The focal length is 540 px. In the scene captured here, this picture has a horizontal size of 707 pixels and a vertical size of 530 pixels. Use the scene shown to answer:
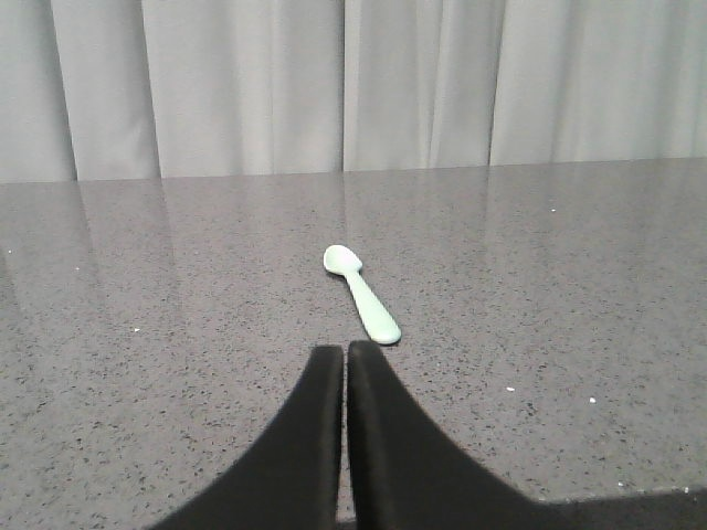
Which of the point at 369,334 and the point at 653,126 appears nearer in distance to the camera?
the point at 369,334

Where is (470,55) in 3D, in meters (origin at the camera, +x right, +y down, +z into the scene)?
(0.187, -0.272, 0.802)

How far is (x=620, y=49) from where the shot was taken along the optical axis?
32.50 inches

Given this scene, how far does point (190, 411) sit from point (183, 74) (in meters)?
0.586

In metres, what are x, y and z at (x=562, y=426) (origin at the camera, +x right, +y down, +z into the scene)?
(0.117, 0.097, 0.293)

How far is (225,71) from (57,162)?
279 millimetres

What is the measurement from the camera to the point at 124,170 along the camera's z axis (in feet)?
2.676

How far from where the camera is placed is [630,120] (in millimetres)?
865

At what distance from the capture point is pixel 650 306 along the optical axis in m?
0.416

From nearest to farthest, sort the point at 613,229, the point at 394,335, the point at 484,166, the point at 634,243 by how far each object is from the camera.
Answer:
the point at 394,335, the point at 634,243, the point at 613,229, the point at 484,166

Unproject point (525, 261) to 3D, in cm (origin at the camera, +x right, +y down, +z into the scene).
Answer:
(16.7, 1.6, 50.2)

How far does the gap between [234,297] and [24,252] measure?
25.4 cm

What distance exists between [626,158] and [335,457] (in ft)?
3.083

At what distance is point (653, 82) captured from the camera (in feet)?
2.772

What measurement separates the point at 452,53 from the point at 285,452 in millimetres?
793

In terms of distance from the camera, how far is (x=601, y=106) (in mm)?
856

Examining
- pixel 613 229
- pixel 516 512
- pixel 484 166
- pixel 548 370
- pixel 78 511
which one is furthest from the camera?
pixel 484 166

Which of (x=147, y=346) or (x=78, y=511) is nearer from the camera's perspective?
(x=78, y=511)

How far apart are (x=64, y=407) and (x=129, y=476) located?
7.8 centimetres

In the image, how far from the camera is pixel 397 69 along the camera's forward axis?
0.806 metres

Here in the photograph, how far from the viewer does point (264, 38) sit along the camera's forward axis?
0.773 metres

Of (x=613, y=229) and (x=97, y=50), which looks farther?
(x=97, y=50)

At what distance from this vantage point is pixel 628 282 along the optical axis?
0.455m
